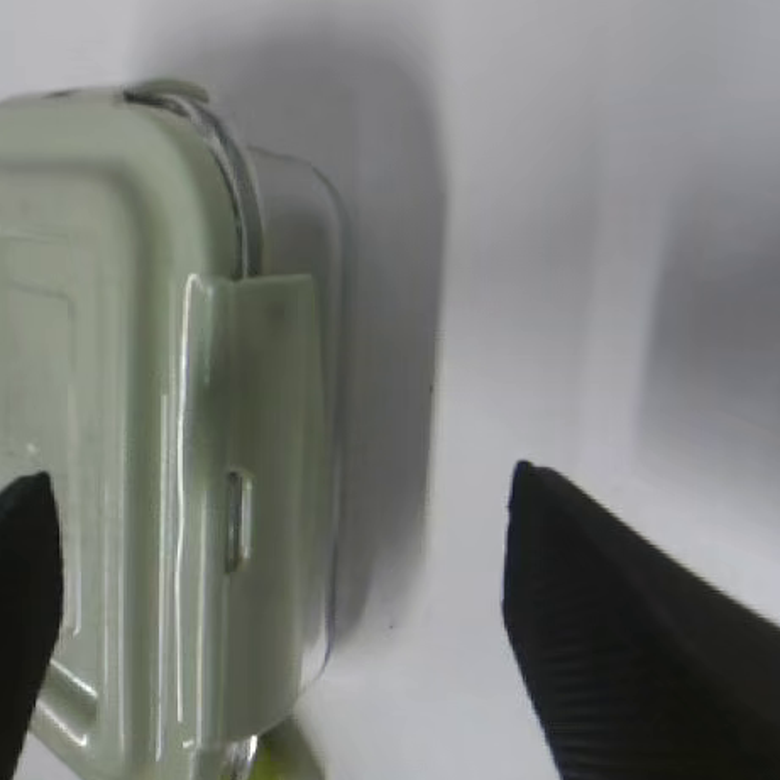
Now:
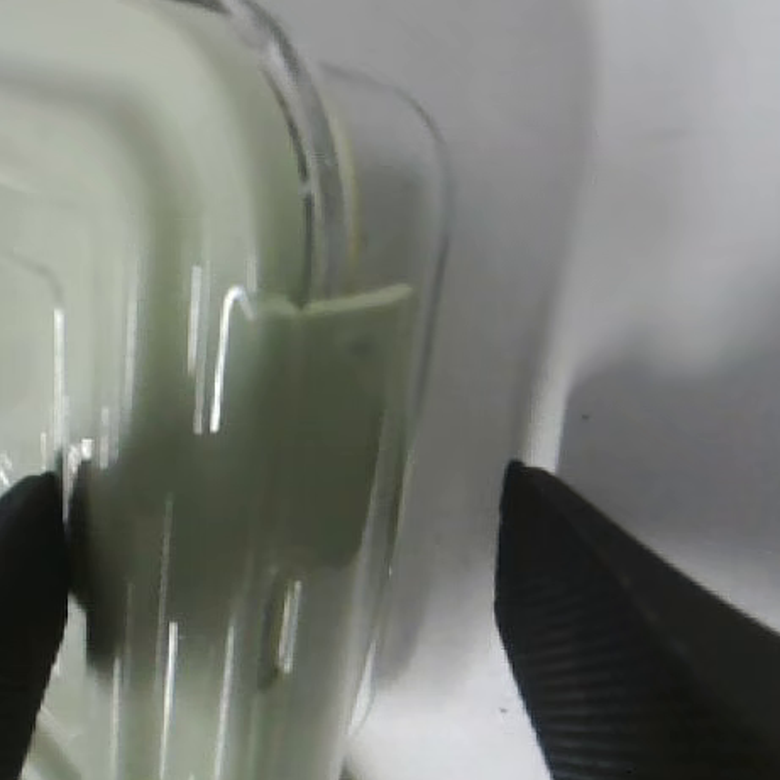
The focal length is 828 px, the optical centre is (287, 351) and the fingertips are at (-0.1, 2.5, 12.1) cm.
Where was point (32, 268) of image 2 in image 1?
[52, 294]
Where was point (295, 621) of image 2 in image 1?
[249, 518]
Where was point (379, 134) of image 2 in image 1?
[293, 192]
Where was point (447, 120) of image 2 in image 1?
[341, 176]
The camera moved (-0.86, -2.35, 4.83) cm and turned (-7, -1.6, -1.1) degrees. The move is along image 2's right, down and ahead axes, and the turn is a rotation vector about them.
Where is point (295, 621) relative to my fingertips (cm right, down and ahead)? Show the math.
In image 1: (249, 518)
Lens distortion: small
Corrected for the turn = (249, 518) rotated by (7, 1.6, 1.1) degrees = (270, 414)
Disparity in y = 414 - 621 = -207 px
Pixels from centre = 414 - 351 = 63 px
Depth = (focal length * move down - pixels from centre * move ahead) / disparity = (828 * (-2.35) - 63 * 4.83) / (-207) = (-1945.8 - 304.29) / (-207) = -2250.09 / (-207) = 10.9 cm
Right of the camera = (x - centre x) * depth / focal length = (295 - 287) * 10.9 / 828 = 0.1 cm
Down from the camera = (y - centre y) * depth / focal length = (621 - 351) * 10.9 / 828 = 3.6 cm
From the fingertips = (right, down, depth) - fingertips = (0.1, 3.6, 10.9) - (-0.1, 2.5, 12.1) = (0.2, 1.1, -1.2) cm
Would the fingertips close on that exact spot? yes
